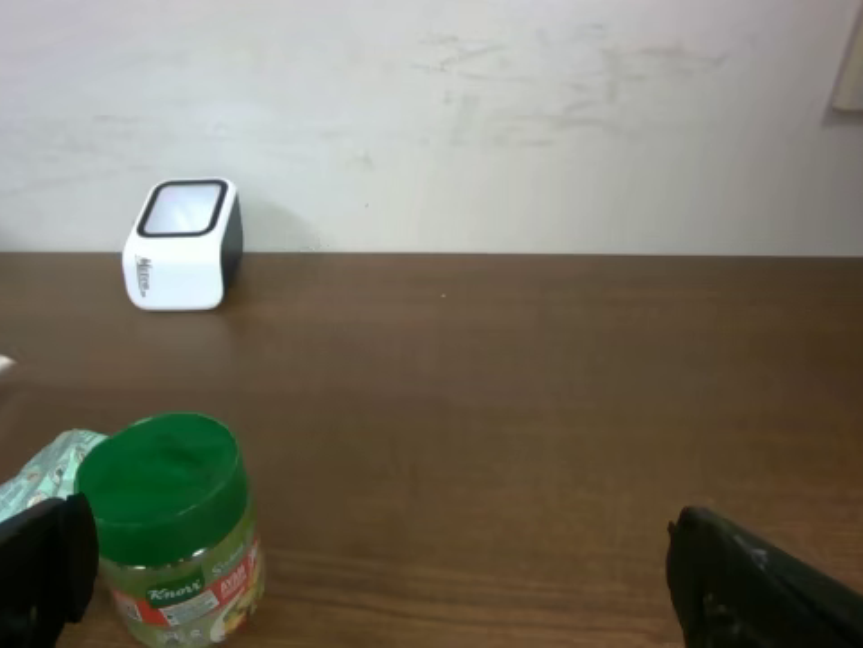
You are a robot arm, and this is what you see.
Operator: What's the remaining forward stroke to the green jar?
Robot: about 109 millimeters
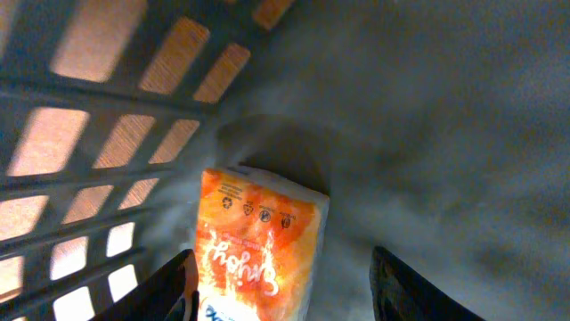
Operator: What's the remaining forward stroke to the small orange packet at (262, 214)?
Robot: about 20 millimeters
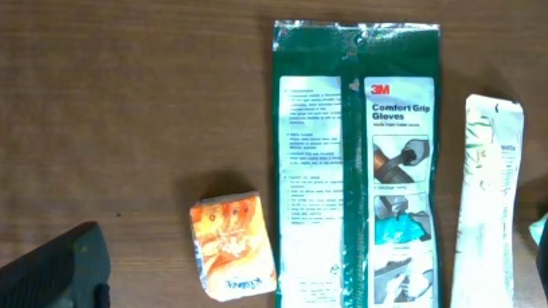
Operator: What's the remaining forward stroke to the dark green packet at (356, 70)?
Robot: about 265 millimeters
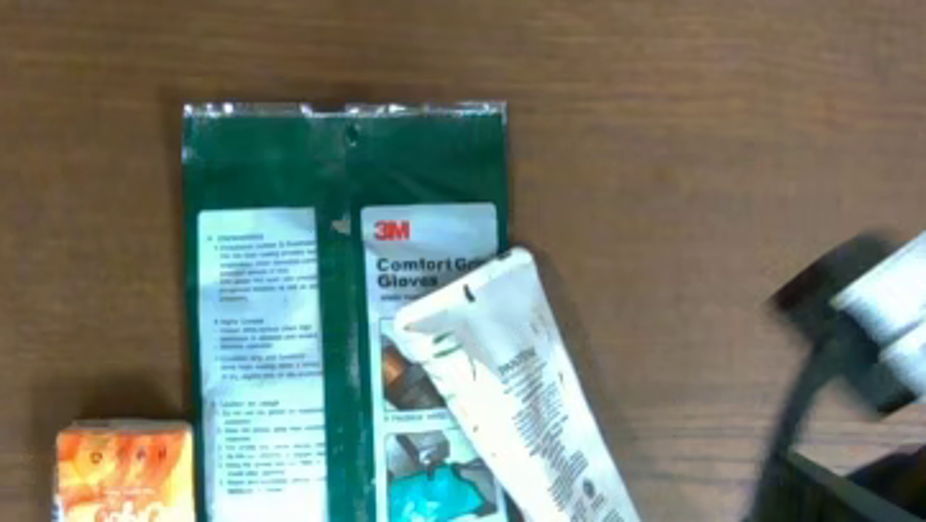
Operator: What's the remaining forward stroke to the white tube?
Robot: about 226 millimeters
